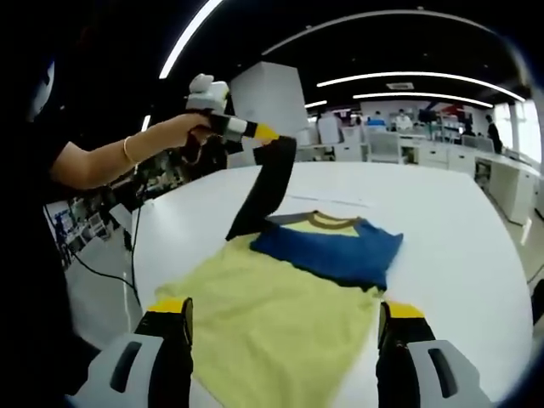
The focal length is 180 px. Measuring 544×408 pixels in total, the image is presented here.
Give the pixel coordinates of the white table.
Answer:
[459,246]

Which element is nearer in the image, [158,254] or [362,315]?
[362,315]

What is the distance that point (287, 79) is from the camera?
2.69 meters

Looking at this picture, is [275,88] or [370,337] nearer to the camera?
[370,337]

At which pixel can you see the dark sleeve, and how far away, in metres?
(265,189), 0.337 metres

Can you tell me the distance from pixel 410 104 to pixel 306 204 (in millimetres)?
6649

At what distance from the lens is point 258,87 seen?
2.49 metres

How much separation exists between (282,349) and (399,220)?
369mm

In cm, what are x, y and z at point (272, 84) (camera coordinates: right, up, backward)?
(-15.4, 229.8, -250.0)

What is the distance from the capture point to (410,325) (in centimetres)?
6.3

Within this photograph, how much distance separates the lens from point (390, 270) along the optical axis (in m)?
0.24

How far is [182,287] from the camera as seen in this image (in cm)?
29.9

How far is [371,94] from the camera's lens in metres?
4.61

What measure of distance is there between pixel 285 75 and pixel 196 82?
11.271 ft

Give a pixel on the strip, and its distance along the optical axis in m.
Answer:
[340, 202], 0.520 m

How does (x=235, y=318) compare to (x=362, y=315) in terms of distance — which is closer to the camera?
(x=362, y=315)

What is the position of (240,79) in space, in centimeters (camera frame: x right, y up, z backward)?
(-77.8, 260.7, -260.8)

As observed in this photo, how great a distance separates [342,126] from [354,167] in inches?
73.24

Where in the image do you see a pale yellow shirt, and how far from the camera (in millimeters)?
[272,314], 223 millimeters

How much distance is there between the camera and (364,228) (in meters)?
0.36

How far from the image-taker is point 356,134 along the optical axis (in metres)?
2.11
